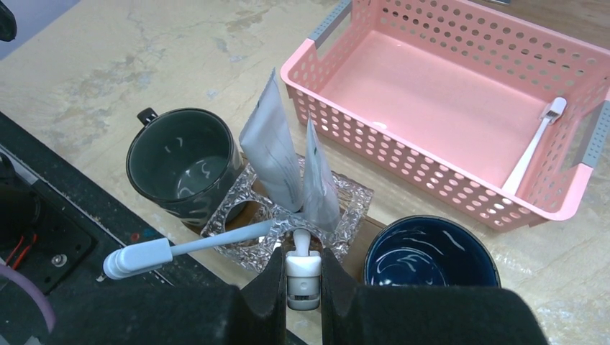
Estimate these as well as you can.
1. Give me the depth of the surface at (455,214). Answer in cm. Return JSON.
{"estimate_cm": 33.7}
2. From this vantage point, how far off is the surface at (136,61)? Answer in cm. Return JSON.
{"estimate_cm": 46.5}
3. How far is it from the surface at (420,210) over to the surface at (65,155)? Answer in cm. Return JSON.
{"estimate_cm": 45.0}
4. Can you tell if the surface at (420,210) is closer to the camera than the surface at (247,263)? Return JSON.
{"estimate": false}
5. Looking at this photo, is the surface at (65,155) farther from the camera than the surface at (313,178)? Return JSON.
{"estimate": true}
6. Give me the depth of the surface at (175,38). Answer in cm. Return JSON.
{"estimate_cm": 48.1}
